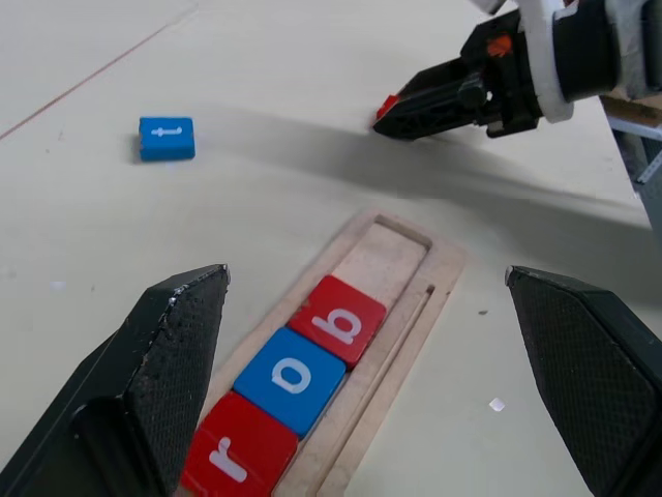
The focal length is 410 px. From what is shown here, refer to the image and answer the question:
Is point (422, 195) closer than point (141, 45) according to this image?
Yes

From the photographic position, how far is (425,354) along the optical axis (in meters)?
0.169

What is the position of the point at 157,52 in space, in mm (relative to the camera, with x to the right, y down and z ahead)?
(-127, -147, 299)

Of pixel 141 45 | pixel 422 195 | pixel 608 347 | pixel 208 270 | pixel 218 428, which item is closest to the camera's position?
pixel 608 347

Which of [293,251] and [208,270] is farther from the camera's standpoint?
[293,251]

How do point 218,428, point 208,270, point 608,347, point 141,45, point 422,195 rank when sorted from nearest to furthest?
point 608,347 < point 208,270 < point 218,428 < point 422,195 < point 141,45

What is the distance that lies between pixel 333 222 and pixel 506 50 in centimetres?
12.3

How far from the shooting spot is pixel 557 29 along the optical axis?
192 mm

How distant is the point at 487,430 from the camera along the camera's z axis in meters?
0.151

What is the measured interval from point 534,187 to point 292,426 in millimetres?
205

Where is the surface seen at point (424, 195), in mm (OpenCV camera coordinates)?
(54, -32, 234)

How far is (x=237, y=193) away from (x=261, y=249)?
0.040 meters

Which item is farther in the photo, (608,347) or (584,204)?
(584,204)

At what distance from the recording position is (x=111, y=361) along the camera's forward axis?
6.2cm

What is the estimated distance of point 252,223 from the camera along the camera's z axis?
0.663 feet

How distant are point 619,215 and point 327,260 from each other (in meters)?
0.187

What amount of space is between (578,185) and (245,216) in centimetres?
21.1

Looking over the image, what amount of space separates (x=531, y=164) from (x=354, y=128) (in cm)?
11.9

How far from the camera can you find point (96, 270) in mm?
172

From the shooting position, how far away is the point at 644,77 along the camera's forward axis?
0.179m

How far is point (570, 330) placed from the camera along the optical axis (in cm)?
7.6

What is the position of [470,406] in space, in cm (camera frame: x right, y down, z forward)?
(5.4, 6.0, 15.6)

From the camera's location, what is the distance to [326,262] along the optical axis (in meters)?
0.191
